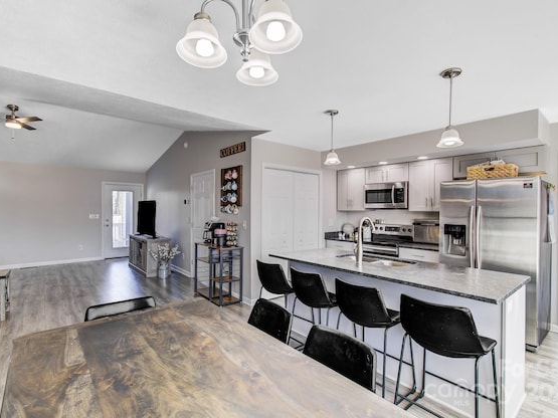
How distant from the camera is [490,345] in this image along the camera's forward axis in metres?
1.72

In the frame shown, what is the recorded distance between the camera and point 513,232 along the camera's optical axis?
3.13 metres

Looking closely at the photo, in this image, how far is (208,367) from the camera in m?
1.21

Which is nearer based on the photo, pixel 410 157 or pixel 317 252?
pixel 317 252

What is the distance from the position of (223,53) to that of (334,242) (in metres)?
4.20

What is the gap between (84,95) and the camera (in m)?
2.68

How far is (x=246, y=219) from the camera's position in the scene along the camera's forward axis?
4374 mm

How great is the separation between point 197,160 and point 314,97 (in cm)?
347

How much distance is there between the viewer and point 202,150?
18.5 ft

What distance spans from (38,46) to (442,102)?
349cm

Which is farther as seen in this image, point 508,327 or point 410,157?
point 410,157

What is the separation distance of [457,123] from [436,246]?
168 centimetres

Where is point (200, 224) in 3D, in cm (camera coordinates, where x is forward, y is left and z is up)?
(565, 152, -30)

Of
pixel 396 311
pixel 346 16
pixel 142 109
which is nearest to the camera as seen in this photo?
pixel 346 16

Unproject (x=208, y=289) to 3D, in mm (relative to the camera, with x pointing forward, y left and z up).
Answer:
(4917, 1185, -1363)

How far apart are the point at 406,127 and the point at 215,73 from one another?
2.52 metres

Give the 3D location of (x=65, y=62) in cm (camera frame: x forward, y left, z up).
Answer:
(230, 167, 115)

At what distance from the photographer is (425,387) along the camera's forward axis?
2.17 m

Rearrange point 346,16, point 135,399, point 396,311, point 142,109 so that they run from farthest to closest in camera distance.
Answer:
point 142,109 > point 396,311 > point 346,16 > point 135,399

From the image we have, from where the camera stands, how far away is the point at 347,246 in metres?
5.04

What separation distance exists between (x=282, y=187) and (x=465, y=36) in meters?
3.14

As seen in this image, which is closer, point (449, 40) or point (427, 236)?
point (449, 40)

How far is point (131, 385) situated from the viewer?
109 centimetres
